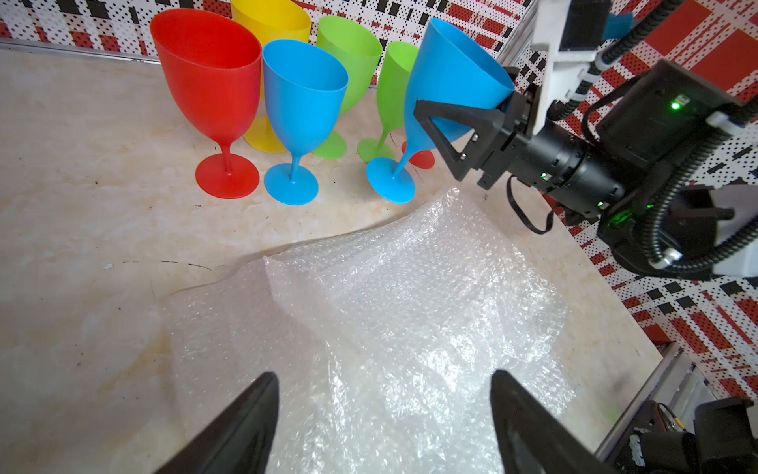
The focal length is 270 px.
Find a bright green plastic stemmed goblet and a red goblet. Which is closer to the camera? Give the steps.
Bright green plastic stemmed goblet: pixel (393, 70), depth ~ 35.8 cm
Red goblet: pixel (209, 50), depth ~ 26.4 cm
Comparison: 26.4 < 35.8
Closer: red goblet
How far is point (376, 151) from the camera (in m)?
0.50
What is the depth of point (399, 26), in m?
0.59
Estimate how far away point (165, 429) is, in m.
0.22
